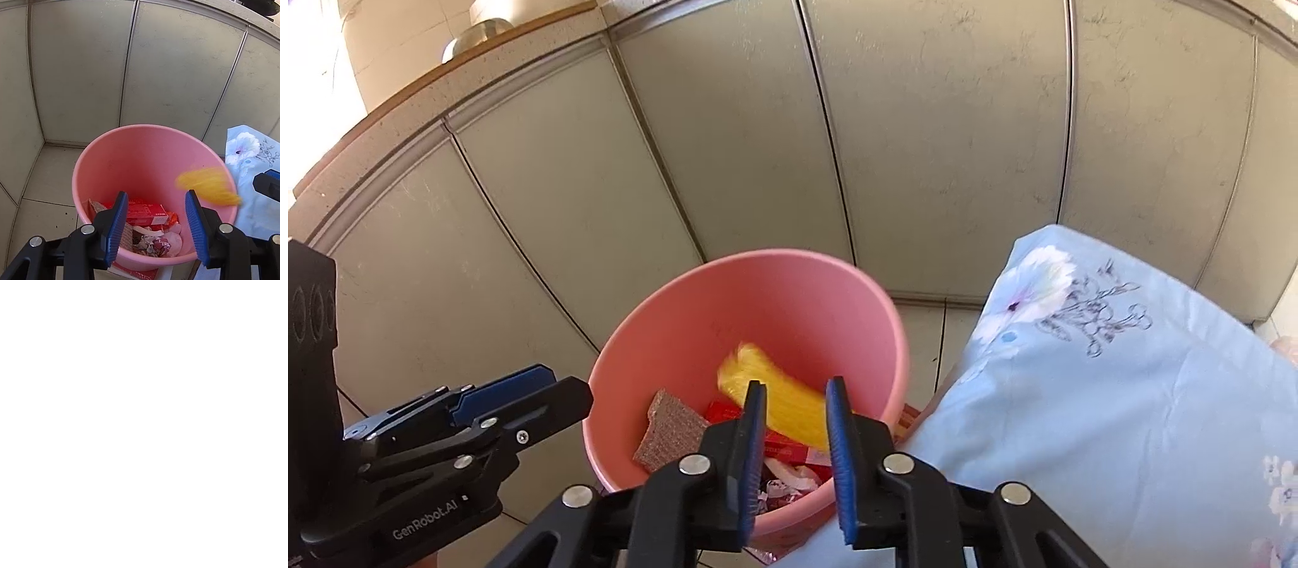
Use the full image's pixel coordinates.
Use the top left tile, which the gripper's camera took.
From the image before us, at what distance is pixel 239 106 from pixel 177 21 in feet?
1.477

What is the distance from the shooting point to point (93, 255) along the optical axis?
6.4 cm

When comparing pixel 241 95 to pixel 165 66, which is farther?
pixel 241 95

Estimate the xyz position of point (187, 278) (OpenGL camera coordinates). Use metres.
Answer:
(0.157, -0.494, -0.482)

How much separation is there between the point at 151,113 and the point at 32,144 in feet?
1.768

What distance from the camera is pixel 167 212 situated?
36.3cm

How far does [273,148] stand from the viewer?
1.011 ft

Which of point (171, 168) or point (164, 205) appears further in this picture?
point (164, 205)

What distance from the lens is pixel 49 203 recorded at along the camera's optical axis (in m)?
0.628

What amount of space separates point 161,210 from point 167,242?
0.289 feet

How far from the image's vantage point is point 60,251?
0.217 ft

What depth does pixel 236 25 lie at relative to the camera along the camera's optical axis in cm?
46.8

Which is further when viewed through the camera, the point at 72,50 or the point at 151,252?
the point at 72,50

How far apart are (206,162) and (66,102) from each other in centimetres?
60.8

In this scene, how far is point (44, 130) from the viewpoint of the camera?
2.532 feet

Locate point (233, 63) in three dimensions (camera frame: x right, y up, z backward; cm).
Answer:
(34.7, 29.6, -56.9)

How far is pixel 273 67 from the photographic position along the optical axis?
0.552 metres

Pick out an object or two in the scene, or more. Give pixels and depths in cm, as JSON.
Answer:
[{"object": "tiled floor", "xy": [48, 173], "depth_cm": 72.6}]
